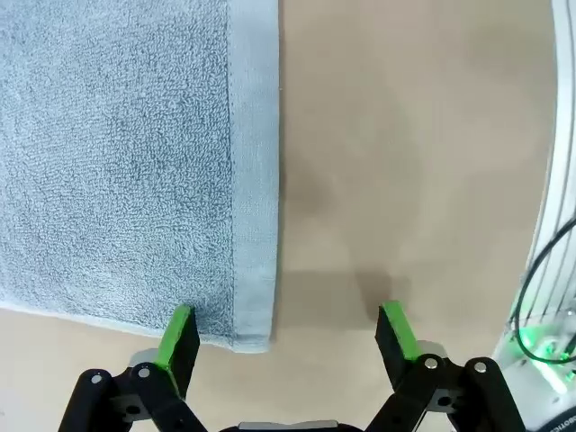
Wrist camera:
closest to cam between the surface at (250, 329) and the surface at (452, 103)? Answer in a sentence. Between the surface at (250, 329) and the surface at (452, 103), the one more in the foreground is the surface at (452, 103).
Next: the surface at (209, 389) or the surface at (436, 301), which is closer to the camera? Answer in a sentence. Between the surface at (436, 301) and the surface at (209, 389), the nearer to the camera turns out to be the surface at (436, 301).
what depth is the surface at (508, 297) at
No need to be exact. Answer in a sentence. The picture puts the surface at (508, 297) at a depth of 14 centimetres.
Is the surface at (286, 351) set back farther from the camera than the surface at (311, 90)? Yes.
